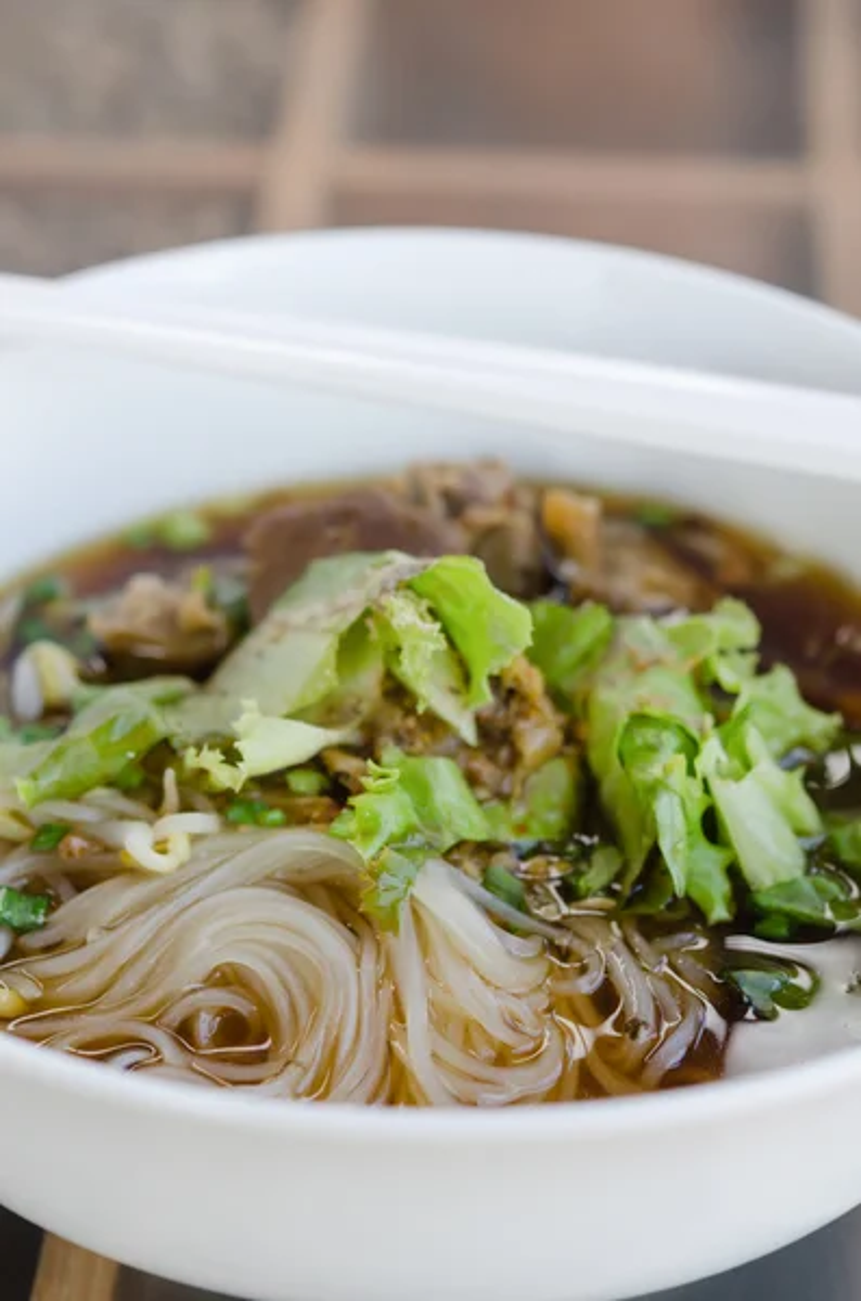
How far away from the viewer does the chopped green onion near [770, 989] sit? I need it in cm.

48.0

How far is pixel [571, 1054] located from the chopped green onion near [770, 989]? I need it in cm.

4.1

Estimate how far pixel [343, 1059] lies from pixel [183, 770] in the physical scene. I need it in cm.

7.6

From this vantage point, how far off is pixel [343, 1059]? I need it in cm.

46.2

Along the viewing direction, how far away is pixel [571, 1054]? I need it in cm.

47.0

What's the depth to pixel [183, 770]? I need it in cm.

50.8

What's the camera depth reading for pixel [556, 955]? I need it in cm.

48.7

